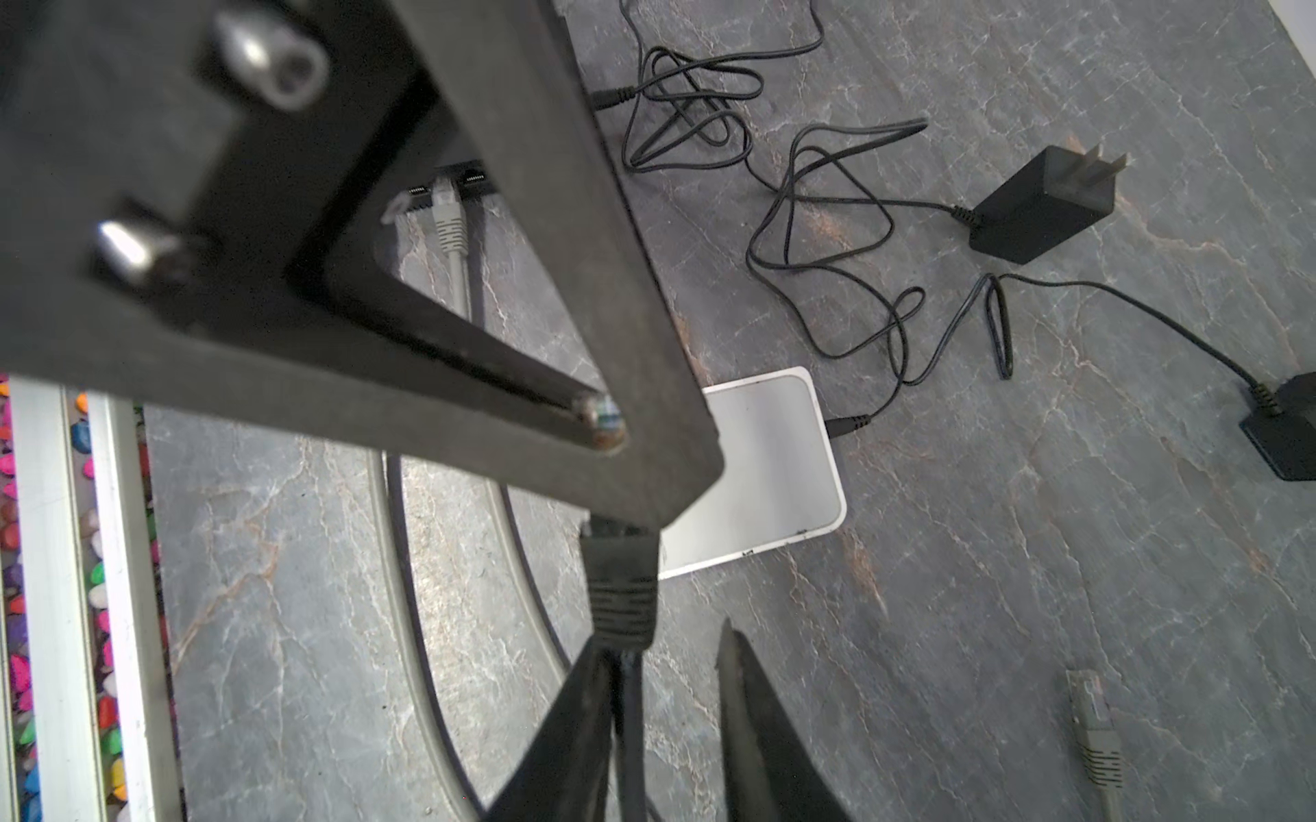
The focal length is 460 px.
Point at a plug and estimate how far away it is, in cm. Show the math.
Location: (1057, 198)
Edge pixels: (1027, 164), (1070, 237)
Apparent span = √((1070 − 1027)² + (237 − 164)²) = 85 px
Physical span ≈ 4.0 cm
Distance from the camera = focal length × physical span ÷ apparent span = 460 × 4.0 ÷ 85 = 21.6 cm
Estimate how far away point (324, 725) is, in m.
0.190
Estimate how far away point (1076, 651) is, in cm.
22.0
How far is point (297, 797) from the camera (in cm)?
18.4
